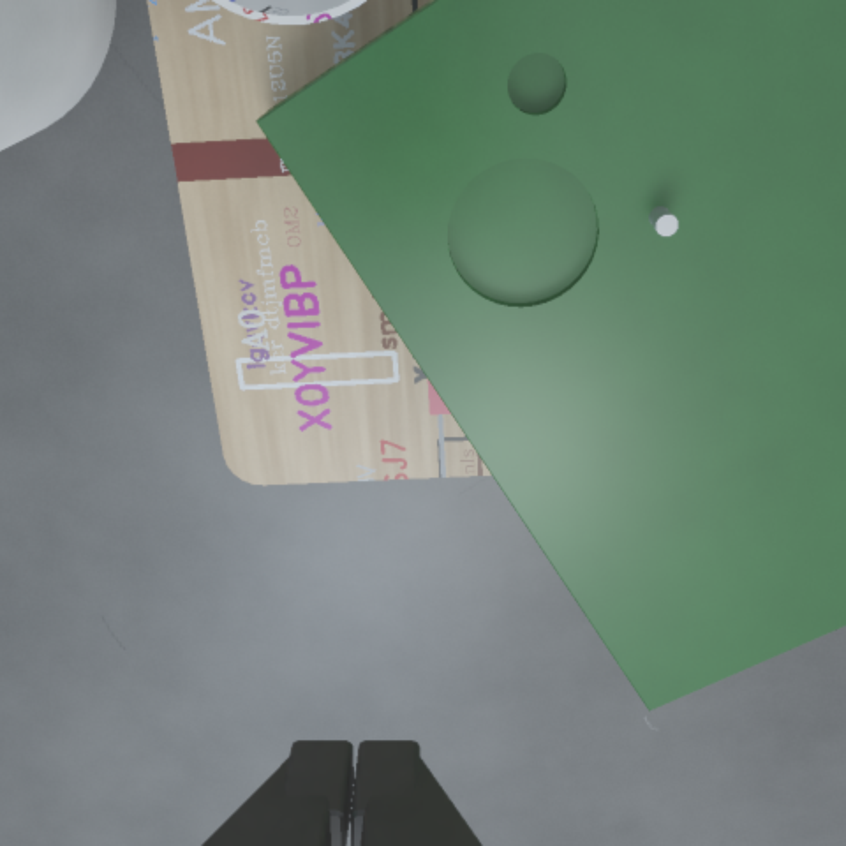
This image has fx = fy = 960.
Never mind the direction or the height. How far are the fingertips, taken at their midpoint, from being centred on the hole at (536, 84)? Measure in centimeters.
8.3 centimeters
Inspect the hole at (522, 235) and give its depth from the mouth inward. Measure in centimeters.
0.3 centimeters
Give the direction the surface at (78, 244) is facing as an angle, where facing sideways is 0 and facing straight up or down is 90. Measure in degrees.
90°
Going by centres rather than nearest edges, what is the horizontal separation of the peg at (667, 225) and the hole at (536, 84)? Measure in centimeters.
4.5 centimeters
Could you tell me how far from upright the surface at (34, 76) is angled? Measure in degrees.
0°
